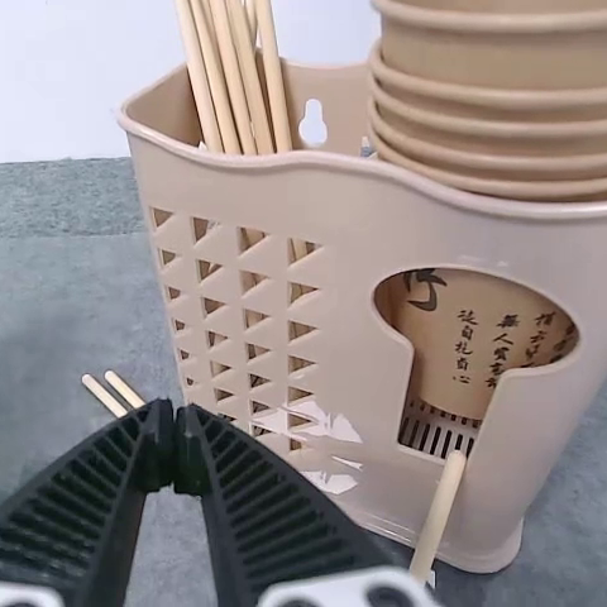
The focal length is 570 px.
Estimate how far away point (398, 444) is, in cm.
18.5
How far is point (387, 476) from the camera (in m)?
0.199
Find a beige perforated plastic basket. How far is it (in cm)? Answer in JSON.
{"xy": [310, 369], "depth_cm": 18.3}
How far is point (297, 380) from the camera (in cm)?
18.9
